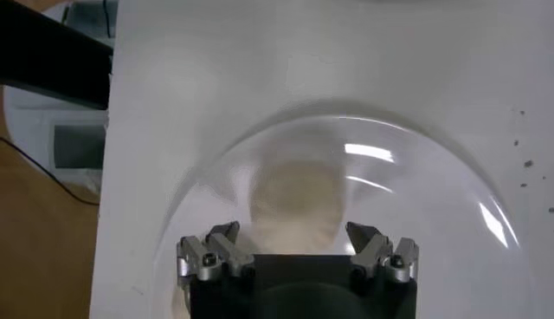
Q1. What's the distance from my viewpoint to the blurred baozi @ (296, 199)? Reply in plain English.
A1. The depth at the blurred baozi @ (296, 199) is 26.2cm.

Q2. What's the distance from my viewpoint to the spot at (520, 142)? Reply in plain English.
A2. The depth at the spot at (520, 142) is 27.1cm.

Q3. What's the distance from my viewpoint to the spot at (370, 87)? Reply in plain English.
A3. The depth at the spot at (370, 87) is 28.0cm.

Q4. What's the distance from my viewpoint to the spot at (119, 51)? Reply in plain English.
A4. The depth at the spot at (119, 51) is 29.1cm.

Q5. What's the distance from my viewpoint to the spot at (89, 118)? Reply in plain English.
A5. The depth at the spot at (89, 118) is 79.7cm.

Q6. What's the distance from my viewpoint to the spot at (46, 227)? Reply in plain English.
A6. The depth at the spot at (46, 227) is 104.4cm.

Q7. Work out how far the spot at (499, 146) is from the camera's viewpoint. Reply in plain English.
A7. The estimated depth of the spot at (499, 146) from the camera is 27.1cm.

